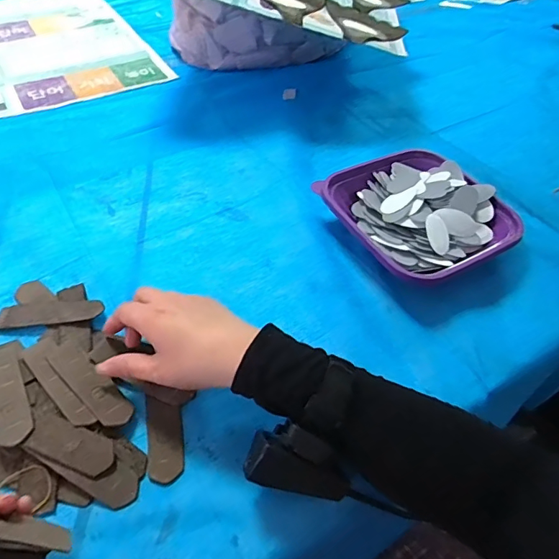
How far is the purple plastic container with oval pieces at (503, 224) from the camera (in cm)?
52.4
